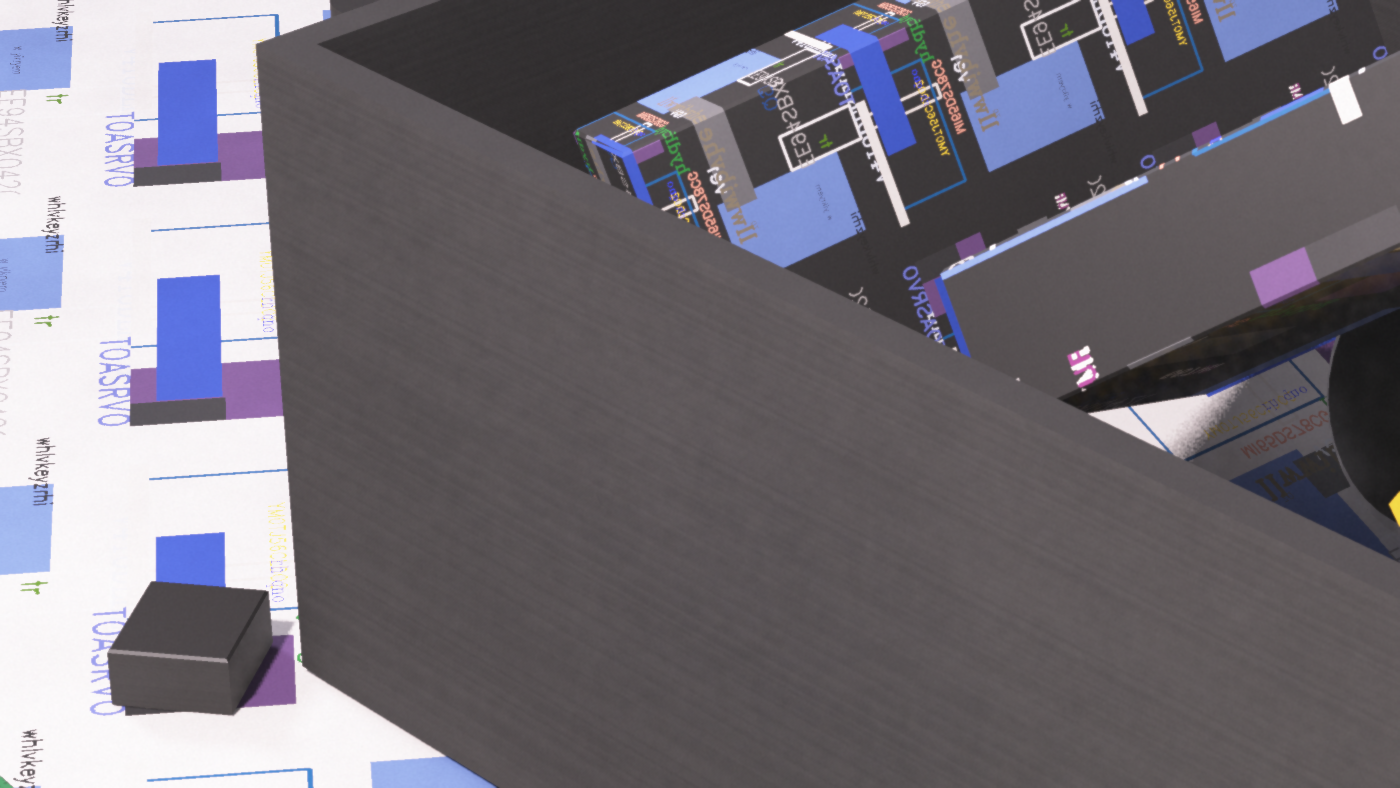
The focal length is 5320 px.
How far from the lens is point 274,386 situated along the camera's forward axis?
4.841 ft

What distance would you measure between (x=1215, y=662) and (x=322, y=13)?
0.711 metres

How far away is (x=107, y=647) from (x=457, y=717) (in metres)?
0.114

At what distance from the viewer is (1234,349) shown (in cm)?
115.6

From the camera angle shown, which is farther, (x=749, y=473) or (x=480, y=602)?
(x=480, y=602)

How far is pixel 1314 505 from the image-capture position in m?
1.240

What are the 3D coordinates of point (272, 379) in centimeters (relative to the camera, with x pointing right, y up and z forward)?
(-11.9, 0.4, 147.9)

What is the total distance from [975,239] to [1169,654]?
0.579ft

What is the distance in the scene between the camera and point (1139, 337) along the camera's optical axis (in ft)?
3.692

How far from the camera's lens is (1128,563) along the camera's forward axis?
106.6 centimetres

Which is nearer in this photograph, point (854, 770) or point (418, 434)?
point (854, 770)

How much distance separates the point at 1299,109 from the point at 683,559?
18.3cm

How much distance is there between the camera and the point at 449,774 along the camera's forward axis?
1.290 m

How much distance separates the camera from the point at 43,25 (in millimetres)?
1705

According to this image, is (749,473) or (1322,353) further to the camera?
(1322,353)

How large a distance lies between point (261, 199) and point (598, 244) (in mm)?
425

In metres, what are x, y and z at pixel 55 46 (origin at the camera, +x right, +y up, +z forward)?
(-0.205, 0.110, 1.690)

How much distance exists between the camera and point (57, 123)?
1637 millimetres

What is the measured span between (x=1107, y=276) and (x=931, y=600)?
0.257 feet

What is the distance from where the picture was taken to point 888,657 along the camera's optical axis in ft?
3.738

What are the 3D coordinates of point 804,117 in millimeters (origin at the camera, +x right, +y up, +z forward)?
(23, 62, 1197)
